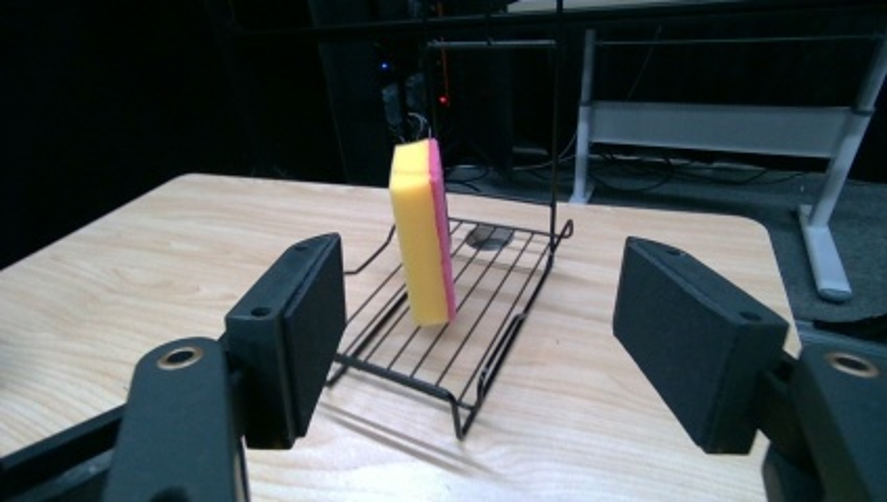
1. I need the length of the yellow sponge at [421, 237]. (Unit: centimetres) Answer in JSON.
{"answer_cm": 12.5}
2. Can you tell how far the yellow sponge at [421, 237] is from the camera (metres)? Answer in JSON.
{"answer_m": 0.276}
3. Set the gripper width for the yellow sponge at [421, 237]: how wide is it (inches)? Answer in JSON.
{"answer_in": 1.3}
